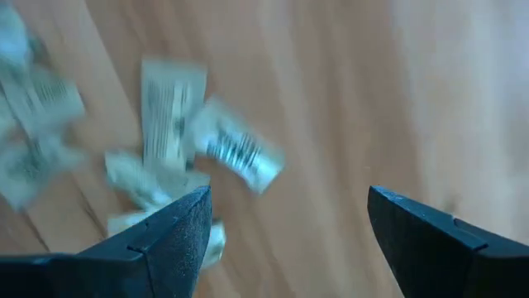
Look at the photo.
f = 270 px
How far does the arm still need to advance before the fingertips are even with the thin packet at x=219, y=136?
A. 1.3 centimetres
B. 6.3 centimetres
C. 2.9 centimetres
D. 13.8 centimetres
B
